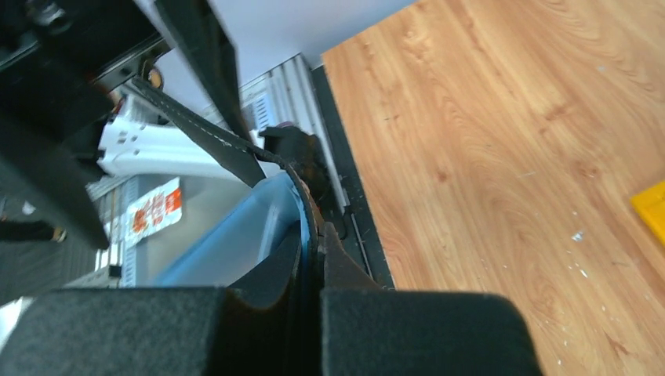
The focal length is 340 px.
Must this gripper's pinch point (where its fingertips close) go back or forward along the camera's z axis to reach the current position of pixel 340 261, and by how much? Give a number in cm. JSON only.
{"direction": "back", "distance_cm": 5.2}

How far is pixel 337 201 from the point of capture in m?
0.537

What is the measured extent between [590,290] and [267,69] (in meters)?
0.655

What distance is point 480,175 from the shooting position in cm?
45.9

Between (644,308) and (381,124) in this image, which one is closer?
(644,308)

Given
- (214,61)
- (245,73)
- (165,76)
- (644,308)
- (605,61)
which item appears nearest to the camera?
(214,61)

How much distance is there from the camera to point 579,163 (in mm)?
414

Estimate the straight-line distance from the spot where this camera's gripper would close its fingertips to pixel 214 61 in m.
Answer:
0.090

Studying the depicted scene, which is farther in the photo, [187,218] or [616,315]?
[187,218]

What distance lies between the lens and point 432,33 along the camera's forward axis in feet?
1.890

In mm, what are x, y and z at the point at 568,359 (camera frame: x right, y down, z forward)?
(254, 184, 354)

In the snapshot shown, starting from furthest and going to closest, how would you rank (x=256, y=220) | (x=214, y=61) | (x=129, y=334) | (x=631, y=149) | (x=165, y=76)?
1. (x=165, y=76)
2. (x=631, y=149)
3. (x=214, y=61)
4. (x=256, y=220)
5. (x=129, y=334)

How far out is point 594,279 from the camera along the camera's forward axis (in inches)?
14.51

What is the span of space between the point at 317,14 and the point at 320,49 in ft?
0.258

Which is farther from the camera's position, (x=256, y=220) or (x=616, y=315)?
(x=616, y=315)

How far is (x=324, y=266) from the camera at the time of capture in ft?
0.304

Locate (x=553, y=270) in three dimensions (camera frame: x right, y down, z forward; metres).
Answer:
(0.259, 0.098, 0.387)

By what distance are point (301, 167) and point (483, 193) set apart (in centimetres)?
24.5

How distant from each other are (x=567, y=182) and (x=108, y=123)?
1.898 feet

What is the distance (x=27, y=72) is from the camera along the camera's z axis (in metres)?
0.159

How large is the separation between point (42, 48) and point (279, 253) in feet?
0.508

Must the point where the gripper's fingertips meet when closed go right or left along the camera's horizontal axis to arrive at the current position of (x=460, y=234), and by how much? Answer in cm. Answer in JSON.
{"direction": "right", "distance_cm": 17.9}

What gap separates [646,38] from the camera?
0.431 meters

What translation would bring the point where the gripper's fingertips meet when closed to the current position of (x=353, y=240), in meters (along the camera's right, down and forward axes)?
(0.042, 0.062, 0.361)

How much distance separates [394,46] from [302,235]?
569 mm

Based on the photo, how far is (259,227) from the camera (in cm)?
12.0

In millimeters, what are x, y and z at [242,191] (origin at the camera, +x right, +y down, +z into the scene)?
(-161, 10, 626)
